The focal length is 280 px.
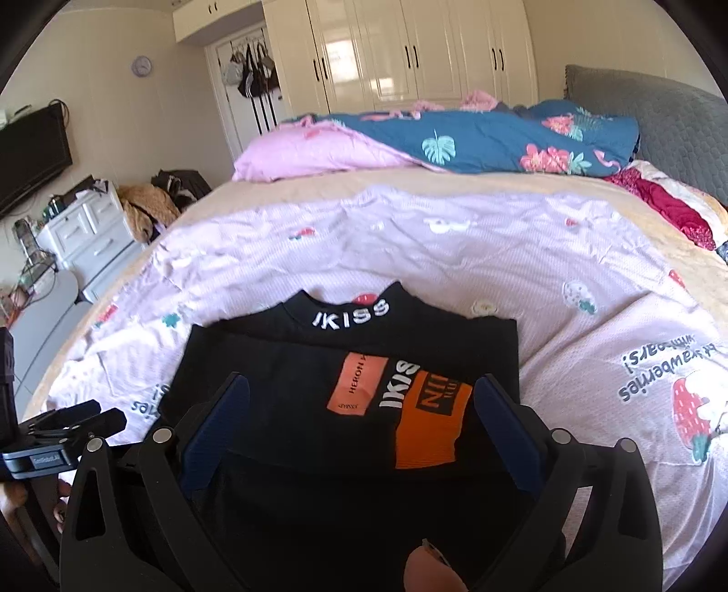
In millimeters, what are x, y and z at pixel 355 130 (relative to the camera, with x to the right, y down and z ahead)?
(-25, -646, 933)

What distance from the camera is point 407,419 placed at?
0.209m

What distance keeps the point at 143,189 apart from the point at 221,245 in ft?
5.061

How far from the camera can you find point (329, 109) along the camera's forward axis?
82.16 inches

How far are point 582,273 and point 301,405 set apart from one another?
422 mm

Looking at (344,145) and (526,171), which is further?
(344,145)

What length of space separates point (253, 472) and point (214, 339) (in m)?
0.188

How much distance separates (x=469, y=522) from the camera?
13.7 cm

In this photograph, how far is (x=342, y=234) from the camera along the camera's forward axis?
1.675 feet

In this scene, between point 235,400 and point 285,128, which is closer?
point 235,400

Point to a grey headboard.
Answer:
(660, 119)

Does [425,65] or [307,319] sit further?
[425,65]

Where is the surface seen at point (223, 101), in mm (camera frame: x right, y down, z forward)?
(-1646, -2341, 2395)

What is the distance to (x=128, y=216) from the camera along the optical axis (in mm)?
1182

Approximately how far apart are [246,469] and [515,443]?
226 millimetres

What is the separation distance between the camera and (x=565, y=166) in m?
0.691

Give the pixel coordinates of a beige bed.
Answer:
(319, 182)

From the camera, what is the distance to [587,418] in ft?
0.585

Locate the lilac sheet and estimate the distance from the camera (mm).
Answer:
(501, 255), 386 mm

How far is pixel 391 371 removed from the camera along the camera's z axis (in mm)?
251
